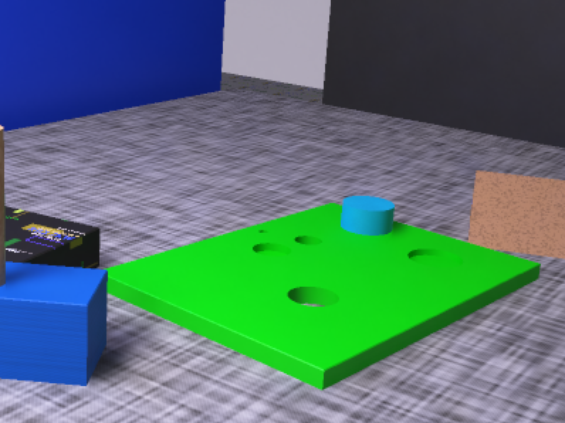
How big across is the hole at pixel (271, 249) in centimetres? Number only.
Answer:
2.3
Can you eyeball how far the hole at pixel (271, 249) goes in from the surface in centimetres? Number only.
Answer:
0.5
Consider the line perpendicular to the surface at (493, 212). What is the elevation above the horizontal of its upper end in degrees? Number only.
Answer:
69
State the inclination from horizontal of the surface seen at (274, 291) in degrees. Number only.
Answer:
0
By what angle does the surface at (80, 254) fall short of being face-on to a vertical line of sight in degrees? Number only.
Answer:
90
